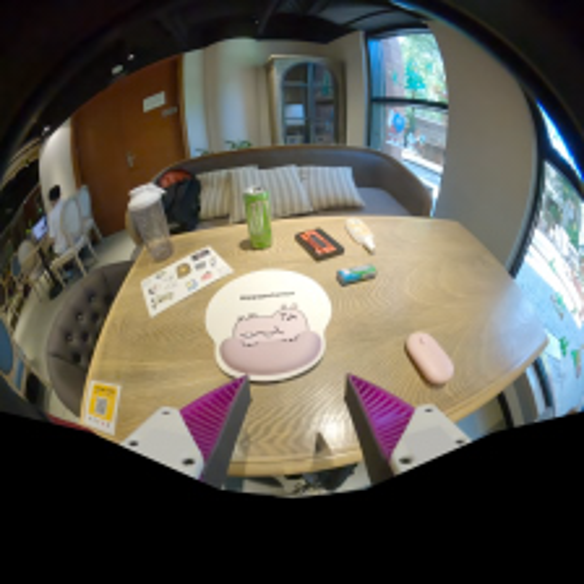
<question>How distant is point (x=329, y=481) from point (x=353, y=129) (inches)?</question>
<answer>roughly 116.2 in</answer>
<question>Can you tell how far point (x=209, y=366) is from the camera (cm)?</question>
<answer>About 33.3 cm from the camera.</answer>
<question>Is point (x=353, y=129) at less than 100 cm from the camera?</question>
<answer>Nope</answer>
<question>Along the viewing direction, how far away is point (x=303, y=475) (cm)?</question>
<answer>I'd say 62.7 cm.</answer>
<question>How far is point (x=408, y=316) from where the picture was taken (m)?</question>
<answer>Around 0.390 m.</answer>
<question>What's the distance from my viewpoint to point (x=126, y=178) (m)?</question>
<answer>I'd say 2.259 m.</answer>
